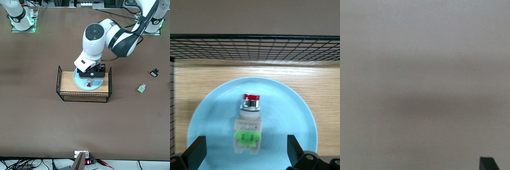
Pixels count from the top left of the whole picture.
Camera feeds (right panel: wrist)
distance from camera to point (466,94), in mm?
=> Looks like 591 mm.
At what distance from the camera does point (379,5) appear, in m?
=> Its depth is about 0.546 m.
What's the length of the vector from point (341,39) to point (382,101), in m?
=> It's about 0.159 m.
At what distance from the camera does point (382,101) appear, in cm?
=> Roughly 60.1 cm from the viewpoint.
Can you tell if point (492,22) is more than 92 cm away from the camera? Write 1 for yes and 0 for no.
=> 0
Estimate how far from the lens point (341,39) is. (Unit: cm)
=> Point (341,39) sits about 56.7 cm away.
